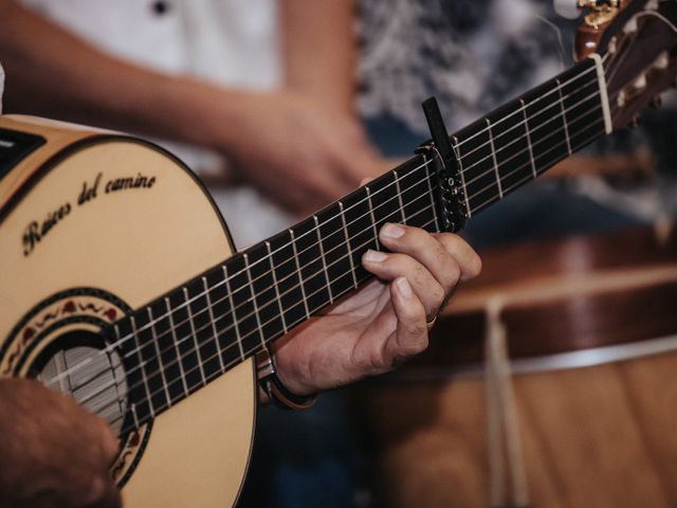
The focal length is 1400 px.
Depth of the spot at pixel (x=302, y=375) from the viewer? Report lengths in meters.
About 1.07 m.
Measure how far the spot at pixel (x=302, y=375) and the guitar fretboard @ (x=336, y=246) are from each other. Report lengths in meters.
About 0.14 m.
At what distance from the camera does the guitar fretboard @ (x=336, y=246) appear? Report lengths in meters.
About 0.97 m.
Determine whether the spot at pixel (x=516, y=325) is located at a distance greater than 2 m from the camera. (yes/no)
No.
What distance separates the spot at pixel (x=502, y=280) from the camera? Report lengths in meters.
About 1.37 m.
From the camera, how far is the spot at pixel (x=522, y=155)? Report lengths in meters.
About 1.02 m.
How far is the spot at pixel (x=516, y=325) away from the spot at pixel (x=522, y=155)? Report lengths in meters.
About 0.32 m.
